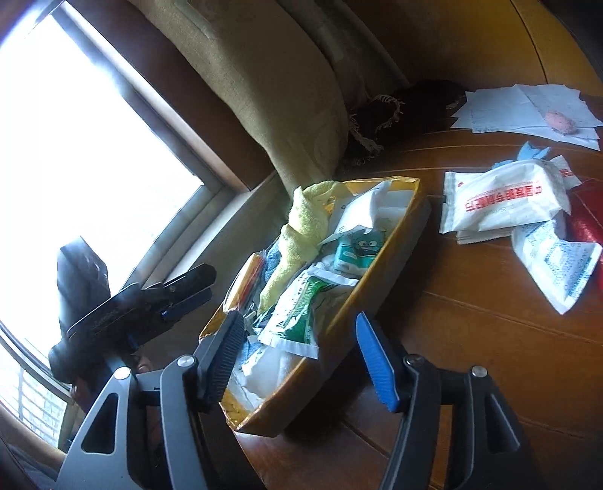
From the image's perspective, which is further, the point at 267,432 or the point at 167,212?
the point at 167,212

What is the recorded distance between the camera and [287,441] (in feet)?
0.523

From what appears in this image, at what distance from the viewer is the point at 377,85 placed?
46.4 cm

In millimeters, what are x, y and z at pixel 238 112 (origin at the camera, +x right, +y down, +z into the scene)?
(-98, -224, 311)

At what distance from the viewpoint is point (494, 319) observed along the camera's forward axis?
0.124 metres

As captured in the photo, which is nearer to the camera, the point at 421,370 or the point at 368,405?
the point at 421,370

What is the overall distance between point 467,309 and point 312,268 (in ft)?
0.480

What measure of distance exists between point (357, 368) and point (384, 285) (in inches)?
3.03

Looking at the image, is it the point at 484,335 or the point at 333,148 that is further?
the point at 333,148

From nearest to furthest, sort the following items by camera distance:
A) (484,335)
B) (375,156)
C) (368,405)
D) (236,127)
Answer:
(484,335) → (368,405) → (236,127) → (375,156)

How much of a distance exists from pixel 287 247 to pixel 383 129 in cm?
34.1

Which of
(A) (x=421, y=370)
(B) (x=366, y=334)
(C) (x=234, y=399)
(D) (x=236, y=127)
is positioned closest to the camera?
(A) (x=421, y=370)

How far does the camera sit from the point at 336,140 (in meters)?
0.369

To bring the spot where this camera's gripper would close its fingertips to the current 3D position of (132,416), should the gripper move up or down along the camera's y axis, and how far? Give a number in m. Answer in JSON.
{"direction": "down", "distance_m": 0.017}

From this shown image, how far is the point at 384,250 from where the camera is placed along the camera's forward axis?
18.2 cm

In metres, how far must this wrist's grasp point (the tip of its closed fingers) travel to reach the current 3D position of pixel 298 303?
0.053

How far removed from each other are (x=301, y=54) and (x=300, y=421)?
52.3 cm

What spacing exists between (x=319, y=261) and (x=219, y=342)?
0.167 metres

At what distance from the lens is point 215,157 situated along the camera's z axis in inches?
14.84

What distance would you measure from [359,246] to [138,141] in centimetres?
50.8

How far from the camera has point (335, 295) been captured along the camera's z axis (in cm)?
17.7

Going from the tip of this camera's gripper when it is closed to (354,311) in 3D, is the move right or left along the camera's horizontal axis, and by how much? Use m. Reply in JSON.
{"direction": "right", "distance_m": 0.041}

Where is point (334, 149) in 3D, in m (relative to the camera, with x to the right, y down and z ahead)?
(0.058, -0.180, 0.369)

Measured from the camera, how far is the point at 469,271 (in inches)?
6.41

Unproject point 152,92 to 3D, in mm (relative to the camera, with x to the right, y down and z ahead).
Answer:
(-275, -300, 285)

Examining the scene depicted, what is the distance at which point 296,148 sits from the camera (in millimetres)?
337

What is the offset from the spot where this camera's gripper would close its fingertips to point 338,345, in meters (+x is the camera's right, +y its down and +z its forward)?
(0.029, 0.036, 0.043)
